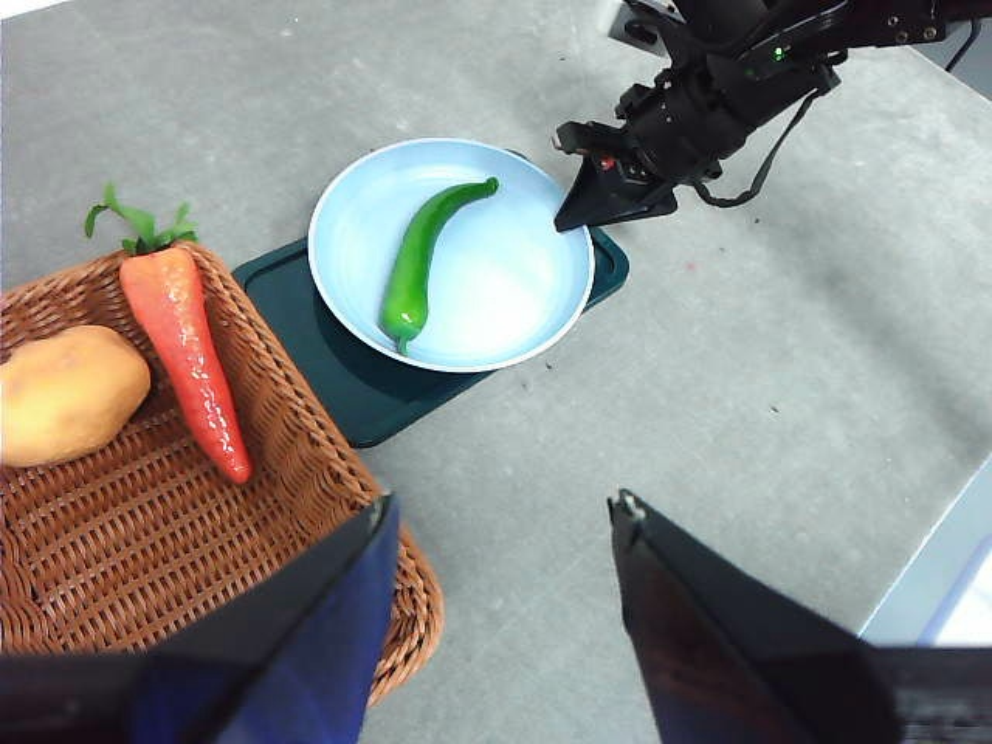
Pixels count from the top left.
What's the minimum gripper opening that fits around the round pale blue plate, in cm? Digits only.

20.4

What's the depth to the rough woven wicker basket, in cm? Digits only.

37.9

